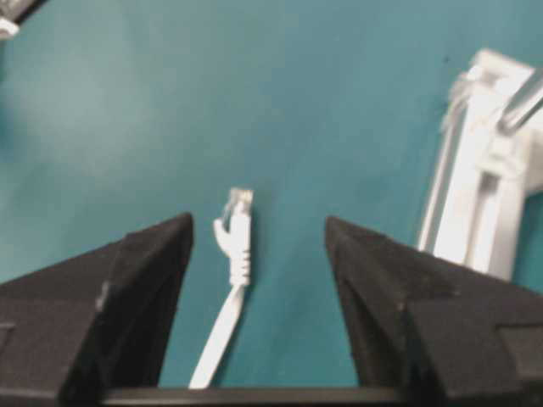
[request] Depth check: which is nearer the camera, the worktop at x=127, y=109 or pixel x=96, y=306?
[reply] pixel x=96, y=306
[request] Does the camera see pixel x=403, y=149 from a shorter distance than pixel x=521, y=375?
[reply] No.
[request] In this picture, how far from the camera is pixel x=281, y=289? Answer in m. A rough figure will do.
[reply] 0.22
